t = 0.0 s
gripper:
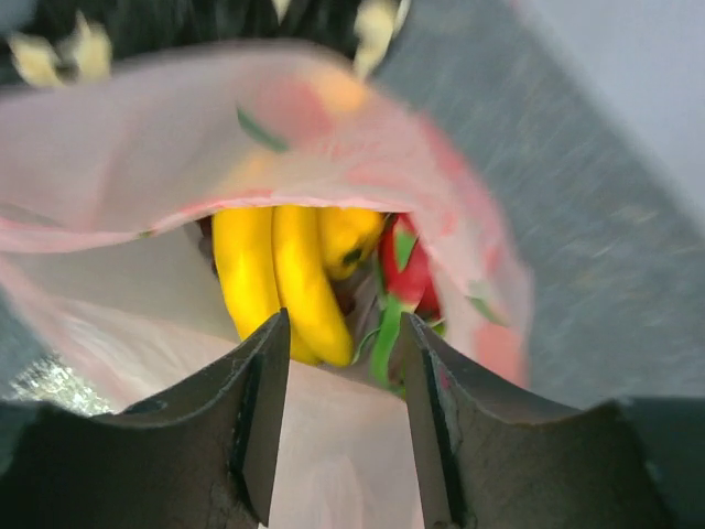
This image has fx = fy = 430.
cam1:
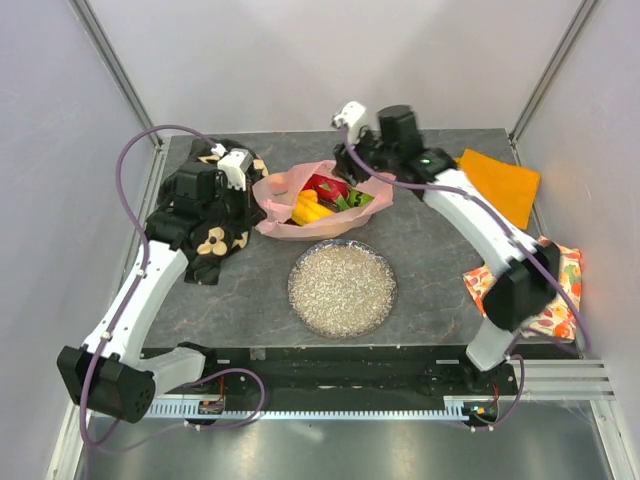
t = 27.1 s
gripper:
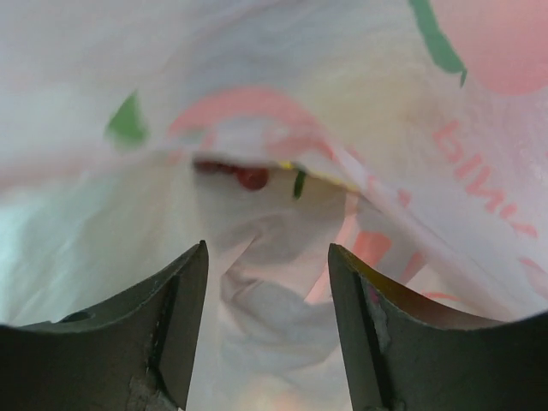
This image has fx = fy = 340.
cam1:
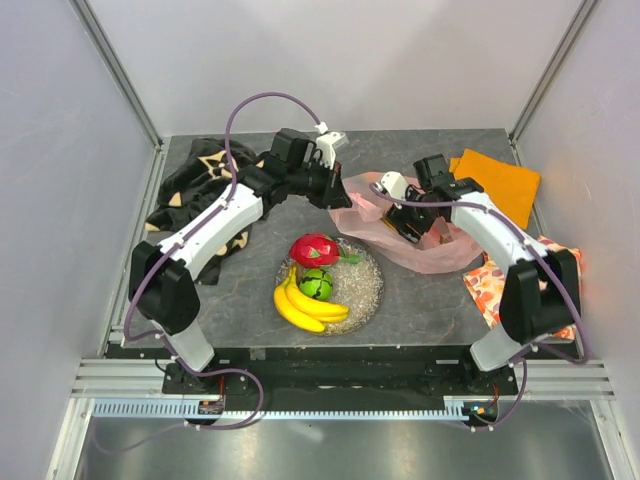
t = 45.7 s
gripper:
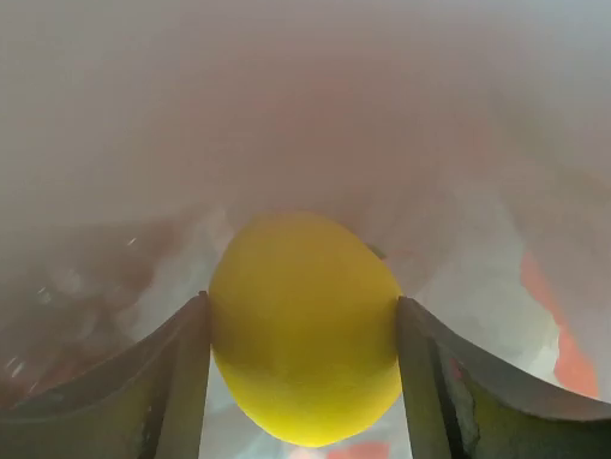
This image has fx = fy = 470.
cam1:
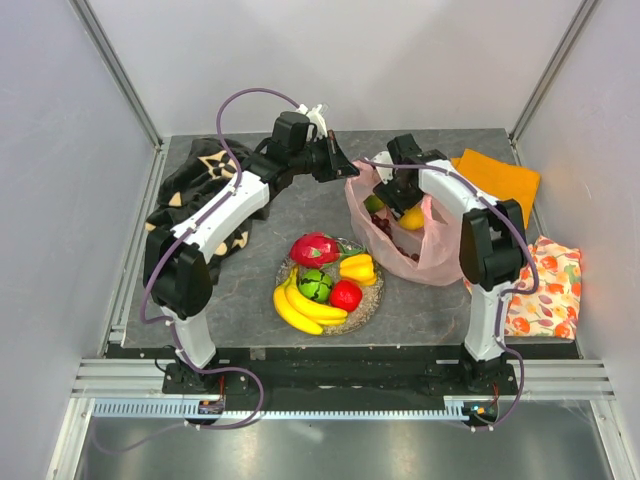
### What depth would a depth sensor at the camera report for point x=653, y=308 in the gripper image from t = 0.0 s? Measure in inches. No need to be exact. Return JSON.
{"result_in": 17}

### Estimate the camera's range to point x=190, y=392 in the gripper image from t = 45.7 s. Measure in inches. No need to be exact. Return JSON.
{"result_in": 4}

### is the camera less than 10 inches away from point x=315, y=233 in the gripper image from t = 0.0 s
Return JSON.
{"result": false}

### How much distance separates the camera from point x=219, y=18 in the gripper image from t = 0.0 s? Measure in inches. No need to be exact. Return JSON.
{"result_in": 15}

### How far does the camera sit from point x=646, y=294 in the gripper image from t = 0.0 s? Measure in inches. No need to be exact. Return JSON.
{"result_in": 17}

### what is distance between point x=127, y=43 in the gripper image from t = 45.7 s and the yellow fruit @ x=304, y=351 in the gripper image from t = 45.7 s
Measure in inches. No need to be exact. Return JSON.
{"result_in": 4}

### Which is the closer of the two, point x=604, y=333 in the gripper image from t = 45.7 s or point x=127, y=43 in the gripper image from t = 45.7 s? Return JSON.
{"result": "point x=127, y=43 in the gripper image from t = 45.7 s"}

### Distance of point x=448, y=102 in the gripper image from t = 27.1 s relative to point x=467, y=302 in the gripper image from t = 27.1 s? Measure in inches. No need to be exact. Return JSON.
{"result_in": 7}

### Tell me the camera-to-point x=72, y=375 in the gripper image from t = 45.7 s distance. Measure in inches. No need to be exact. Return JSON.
{"result_in": 8}

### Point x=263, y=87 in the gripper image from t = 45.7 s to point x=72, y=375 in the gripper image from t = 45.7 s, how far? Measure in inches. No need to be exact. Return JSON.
{"result_in": 6}

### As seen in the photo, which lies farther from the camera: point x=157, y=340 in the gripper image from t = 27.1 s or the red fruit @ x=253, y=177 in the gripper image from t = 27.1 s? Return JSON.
{"result": "red fruit @ x=253, y=177 in the gripper image from t = 27.1 s"}

